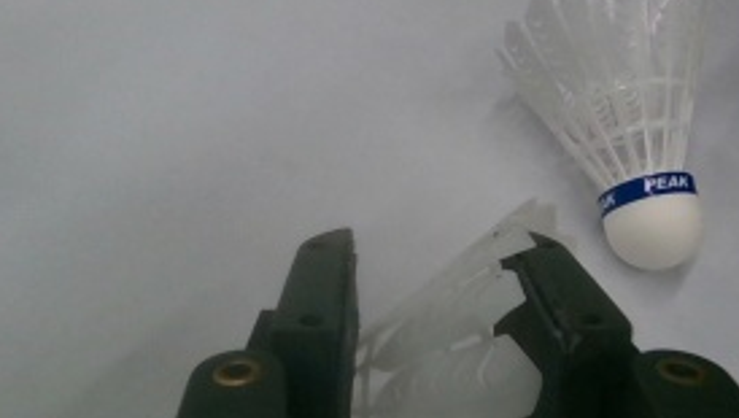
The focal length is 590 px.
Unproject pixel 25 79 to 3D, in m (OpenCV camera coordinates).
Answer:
(-0.117, -0.044, 0.200)

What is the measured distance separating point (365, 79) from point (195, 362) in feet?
0.379

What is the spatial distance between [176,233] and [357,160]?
0.196 feet

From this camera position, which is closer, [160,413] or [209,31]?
[160,413]

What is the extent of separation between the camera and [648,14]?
16.0cm

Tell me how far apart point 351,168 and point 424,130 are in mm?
30

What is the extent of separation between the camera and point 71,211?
0.170 metres

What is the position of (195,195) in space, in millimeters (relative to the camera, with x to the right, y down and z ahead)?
(-52, -4, 176)

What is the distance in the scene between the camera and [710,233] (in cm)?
18.1

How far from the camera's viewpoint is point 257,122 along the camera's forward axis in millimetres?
196

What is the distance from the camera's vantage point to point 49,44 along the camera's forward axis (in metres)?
0.211

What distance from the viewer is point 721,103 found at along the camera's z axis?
216mm

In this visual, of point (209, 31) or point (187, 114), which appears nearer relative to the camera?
point (187, 114)

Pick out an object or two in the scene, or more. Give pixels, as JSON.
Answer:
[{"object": "white shuttlecock", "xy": [451, 416]}]

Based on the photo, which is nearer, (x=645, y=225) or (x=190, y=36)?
(x=645, y=225)

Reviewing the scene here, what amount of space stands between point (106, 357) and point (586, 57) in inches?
5.94

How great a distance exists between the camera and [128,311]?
0.152 meters

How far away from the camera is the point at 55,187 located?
174 mm
